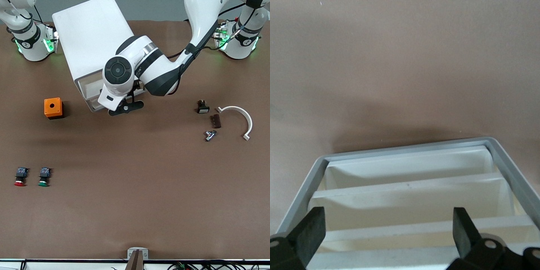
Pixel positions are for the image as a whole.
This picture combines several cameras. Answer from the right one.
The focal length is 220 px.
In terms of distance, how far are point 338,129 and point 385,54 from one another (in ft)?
0.452

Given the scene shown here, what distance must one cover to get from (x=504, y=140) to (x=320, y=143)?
0.299 metres

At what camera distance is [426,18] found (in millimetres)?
266

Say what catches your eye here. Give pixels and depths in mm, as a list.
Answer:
- stacked drawer fronts [406, 197]: 285 mm

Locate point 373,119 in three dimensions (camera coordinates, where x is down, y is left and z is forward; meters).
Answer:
(-0.024, 0.049, 0.335)

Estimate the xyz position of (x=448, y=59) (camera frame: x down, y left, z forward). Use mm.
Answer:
(-100, -57, 289)

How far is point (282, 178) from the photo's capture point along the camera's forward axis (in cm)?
40.0

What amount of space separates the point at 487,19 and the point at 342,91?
8.34 inches

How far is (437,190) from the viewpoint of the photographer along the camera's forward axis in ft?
0.915

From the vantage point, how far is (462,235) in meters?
0.127

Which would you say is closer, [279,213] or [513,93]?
[513,93]

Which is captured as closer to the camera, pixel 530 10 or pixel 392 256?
pixel 392 256

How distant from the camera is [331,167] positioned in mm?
342

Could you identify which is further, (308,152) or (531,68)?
(308,152)

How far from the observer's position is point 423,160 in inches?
13.33

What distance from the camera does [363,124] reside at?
34.0 cm

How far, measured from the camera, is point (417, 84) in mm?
306

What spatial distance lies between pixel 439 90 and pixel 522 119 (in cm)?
13.4
